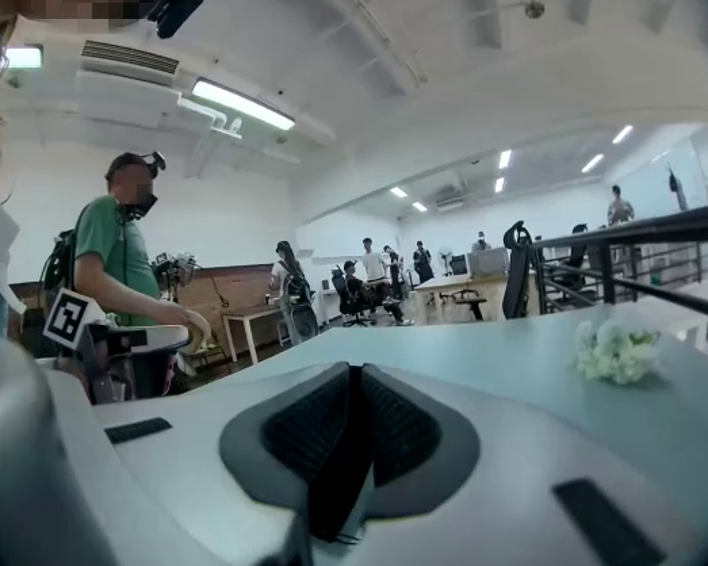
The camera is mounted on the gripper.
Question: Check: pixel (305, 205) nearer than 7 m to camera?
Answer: Yes.

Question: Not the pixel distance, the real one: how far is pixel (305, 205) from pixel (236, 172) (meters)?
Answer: 1.32 m.

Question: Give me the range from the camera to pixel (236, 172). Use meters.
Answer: 2.84 m.

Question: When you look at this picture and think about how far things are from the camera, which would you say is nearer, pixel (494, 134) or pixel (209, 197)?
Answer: Pixel (494, 134).

